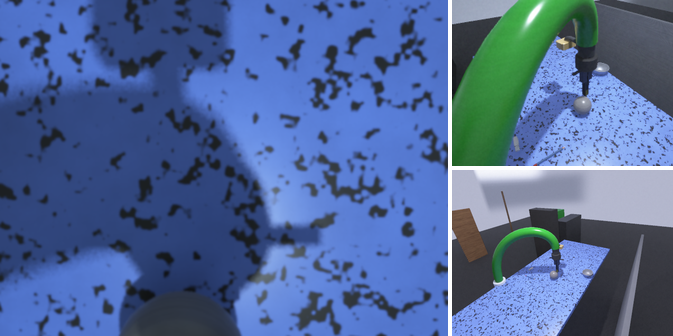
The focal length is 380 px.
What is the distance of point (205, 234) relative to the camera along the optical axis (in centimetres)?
21.8

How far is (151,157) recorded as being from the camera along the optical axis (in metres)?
0.214

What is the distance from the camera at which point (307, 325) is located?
223 mm

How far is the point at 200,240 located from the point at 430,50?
0.559 feet

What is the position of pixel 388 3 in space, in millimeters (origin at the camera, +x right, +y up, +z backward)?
(92, 93, -218)

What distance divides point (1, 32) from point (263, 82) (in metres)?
0.151

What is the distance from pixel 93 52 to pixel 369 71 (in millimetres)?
157

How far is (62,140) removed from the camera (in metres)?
0.211

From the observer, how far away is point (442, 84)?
222 mm

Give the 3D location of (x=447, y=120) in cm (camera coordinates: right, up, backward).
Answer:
(12.8, 2.7, -22.3)

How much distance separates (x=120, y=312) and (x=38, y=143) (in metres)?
0.109

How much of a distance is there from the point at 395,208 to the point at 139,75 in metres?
0.167

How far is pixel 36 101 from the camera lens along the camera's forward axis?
209 millimetres

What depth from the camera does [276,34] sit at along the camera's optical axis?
21.5 cm

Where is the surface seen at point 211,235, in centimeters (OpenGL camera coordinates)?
(-0.8, -3.9, -21.8)

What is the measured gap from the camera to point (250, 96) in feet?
0.708

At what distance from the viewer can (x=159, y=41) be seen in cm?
21.2
